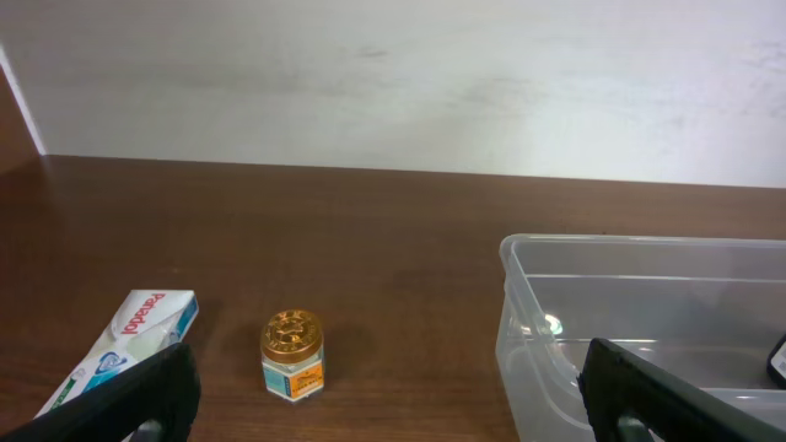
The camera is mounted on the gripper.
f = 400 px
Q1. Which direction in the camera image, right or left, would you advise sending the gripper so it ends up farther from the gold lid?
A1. right

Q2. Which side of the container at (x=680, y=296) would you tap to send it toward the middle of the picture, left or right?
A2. right

